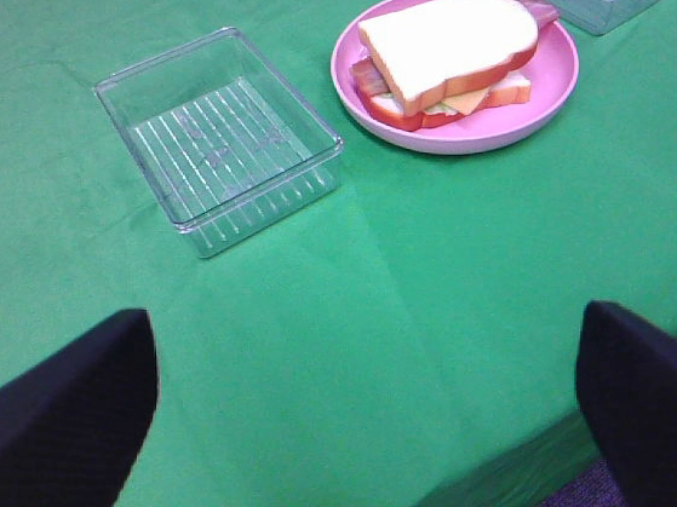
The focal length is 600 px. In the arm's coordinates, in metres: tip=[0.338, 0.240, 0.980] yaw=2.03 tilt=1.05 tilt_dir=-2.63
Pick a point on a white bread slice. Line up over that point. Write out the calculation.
White bread slice: at (448, 46)
Where the gripper would land: below the image
Gap right in the image ≈ 0.058 m
Gap up in the image ≈ 0.354 m
Image right, in the arm's axes = (cos(yaw), sin(yaw)) = (cos(2.03), sin(2.03)) = (-0.443, 0.896)
Image up, in the arm's axes = (-sin(yaw), cos(yaw)) = (-0.896, -0.443)
Move = gap right × image right + gap up × image up = 0.058 × (-0.443, 0.896) + 0.354 × (-0.896, -0.443) = (-0.343, -0.105) m
New position = tip + move = (0.338, 0.240) + (-0.343, -0.105) = (-0.005, 0.135) m
Distance to move = √((-0.343)² + (-0.105)²) = 0.359 m
Lined up already (within 0.02 m)? 0.359 ≥ 0.02, so no
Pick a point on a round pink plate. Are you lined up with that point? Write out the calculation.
Round pink plate: at (492, 128)
Where the gripper would land: below the image
Gap right in the image ≈ 0.091 m
Gap up in the image ≈ 0.301 m
Image right, in the arm's axes = (cos(yaw), sin(yaw)) = (cos(2.03), sin(2.03)) = (-0.443, 0.896)
Image up, in the arm's axes = (-sin(yaw), cos(yaw)) = (-0.896, -0.443)
Move = gap right × image right + gap up × image up = 0.091 × (-0.443, 0.896) + 0.301 × (-0.896, -0.443) = (-0.310, -0.052) m
New position = tip + move = (0.338, 0.240) + (-0.310, -0.052) = (0.028, 0.188) m
Distance to move = √((-0.310)² + (-0.052)²) = 0.314 m
Lined up (within 0.02 m)? 0.314 ≥ 0.02, so no
